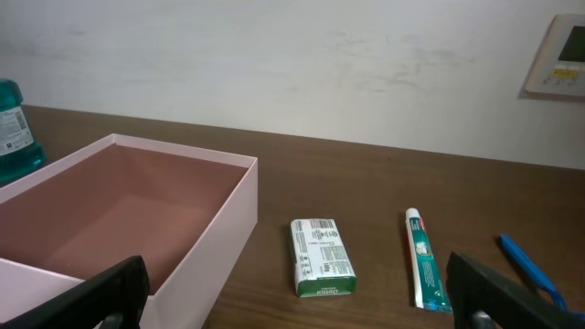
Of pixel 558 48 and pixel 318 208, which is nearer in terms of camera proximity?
pixel 318 208

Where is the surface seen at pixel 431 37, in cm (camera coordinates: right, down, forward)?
(24.9, -22.0, 51.6)

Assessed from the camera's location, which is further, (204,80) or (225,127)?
(225,127)

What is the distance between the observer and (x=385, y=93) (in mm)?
573

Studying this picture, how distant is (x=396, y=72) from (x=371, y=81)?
4.7cm

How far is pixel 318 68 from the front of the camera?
56.9 centimetres

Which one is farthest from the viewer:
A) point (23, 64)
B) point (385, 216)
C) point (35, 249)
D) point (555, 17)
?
point (23, 64)

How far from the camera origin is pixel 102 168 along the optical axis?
35.7 cm

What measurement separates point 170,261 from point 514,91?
24.70 inches

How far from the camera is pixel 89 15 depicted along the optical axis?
0.584m

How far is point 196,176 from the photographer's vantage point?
0.372 meters

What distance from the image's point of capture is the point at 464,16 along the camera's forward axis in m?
0.494

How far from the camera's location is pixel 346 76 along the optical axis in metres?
0.568

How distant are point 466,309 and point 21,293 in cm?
27.9

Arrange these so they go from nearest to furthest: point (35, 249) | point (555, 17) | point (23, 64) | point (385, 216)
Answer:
point (35, 249) → point (385, 216) → point (555, 17) → point (23, 64)

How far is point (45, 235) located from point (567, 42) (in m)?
0.781

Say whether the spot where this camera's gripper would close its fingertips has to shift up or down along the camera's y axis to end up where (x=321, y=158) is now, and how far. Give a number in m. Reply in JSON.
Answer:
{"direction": "up", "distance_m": 0.044}

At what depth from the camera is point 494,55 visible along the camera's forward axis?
0.514 meters

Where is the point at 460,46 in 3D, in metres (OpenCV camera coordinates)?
(0.299, -0.206, 0.516)

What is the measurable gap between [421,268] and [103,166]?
0.383 metres

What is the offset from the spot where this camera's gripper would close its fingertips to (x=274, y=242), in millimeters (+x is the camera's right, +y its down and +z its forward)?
(-18, 59, 255)

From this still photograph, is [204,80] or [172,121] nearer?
[204,80]

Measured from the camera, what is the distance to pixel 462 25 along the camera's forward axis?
500 mm

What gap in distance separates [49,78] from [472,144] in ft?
3.036

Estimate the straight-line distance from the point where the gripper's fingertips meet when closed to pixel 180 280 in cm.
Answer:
14.3

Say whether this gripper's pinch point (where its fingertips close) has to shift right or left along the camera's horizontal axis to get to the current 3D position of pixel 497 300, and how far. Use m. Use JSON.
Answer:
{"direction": "right", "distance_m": 0.051}

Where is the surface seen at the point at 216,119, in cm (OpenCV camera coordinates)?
(-16.2, -9.7, 65.1)
